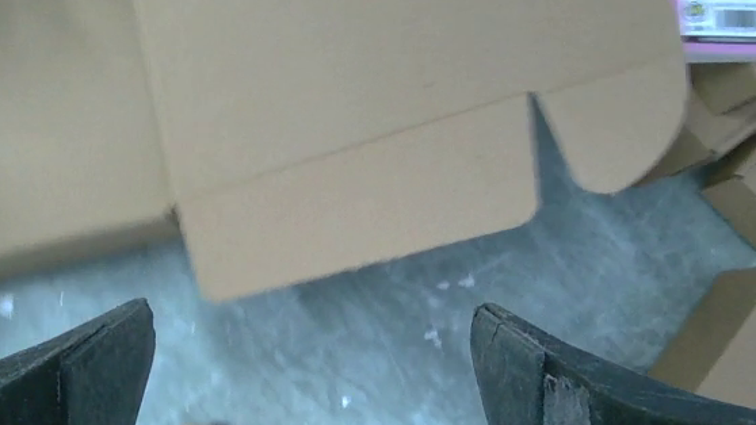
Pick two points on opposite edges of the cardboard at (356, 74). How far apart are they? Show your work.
Physical size ≈ 24.9 cm
Endpoints: (159, 115), (673, 9)
Apparent size = √((673 − 159)² + (115 − 9)²) = 525 px
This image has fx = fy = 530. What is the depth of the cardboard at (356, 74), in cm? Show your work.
Depth = focal length × physical size / apparent size = 530 × 24.9 / 525 = 25.1 cm
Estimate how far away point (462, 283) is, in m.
0.337
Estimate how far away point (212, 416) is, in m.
0.321
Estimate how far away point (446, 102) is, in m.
0.254
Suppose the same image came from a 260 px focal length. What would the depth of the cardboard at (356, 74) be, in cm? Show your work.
Depth = focal length × physical size / apparent size = 260 × 24.9 / 525 = 12.3 cm
